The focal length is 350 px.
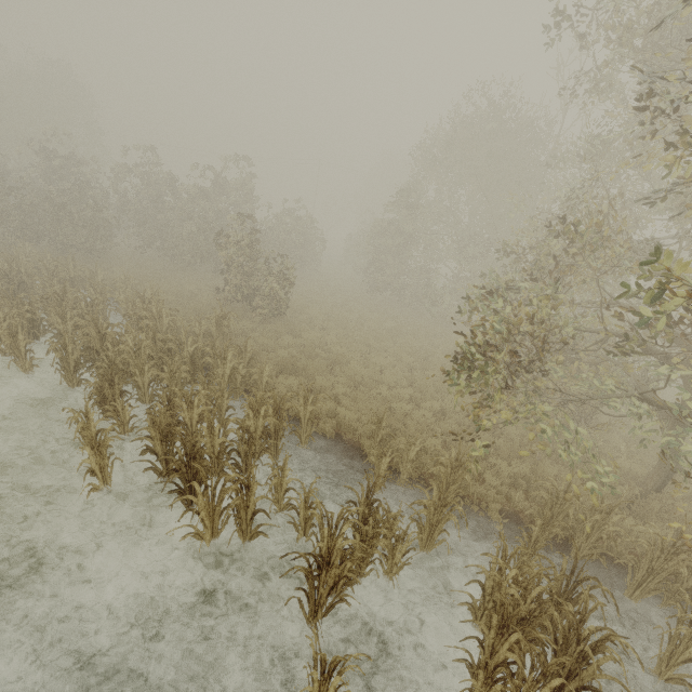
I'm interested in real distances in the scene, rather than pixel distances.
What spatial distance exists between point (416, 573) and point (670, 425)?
21.6 ft

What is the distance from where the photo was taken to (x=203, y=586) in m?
5.38

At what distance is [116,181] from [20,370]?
17.0 meters

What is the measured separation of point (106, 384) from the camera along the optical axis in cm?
793

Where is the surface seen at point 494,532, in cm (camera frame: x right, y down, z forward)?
(299, 375, 696)

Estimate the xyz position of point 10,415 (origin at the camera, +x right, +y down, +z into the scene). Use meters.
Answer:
(-8.07, 1.68, 8.31)

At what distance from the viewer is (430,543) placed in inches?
242

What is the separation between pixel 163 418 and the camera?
720 centimetres

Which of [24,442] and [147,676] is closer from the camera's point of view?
[147,676]

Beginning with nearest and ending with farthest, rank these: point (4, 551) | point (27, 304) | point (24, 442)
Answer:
1. point (4, 551)
2. point (24, 442)
3. point (27, 304)

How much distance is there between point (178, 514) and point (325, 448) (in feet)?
11.2

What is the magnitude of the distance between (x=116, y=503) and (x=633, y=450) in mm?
12855

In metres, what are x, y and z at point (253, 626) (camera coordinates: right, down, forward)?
(-1.32, 4.02, 4.96)

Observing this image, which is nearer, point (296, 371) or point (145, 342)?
point (145, 342)

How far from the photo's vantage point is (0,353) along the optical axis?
10.0m

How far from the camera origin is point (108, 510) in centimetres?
636

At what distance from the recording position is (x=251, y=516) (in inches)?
222

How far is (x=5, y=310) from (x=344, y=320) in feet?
40.1

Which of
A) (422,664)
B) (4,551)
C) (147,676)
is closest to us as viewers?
(147,676)

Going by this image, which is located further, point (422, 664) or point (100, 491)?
point (100, 491)

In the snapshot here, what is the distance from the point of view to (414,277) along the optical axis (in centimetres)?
2219

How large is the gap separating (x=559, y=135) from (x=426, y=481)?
55.1 ft

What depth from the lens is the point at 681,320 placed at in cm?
523
